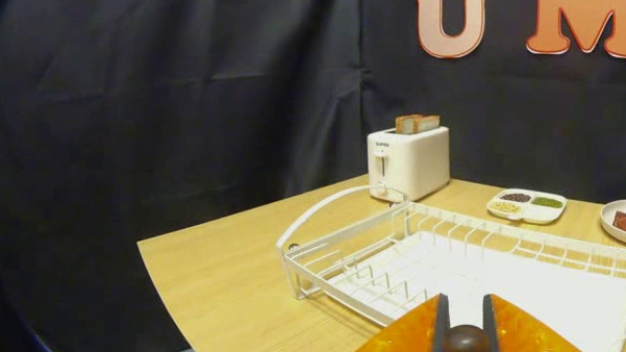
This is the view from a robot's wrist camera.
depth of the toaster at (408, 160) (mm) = 631
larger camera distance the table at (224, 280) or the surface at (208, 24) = surface at (208, 24)
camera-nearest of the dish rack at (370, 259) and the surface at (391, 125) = dish rack at (370, 259)
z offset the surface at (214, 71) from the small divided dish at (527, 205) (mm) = 428
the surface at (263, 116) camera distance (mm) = 1066
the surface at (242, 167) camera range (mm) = 1079
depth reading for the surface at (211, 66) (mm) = 961
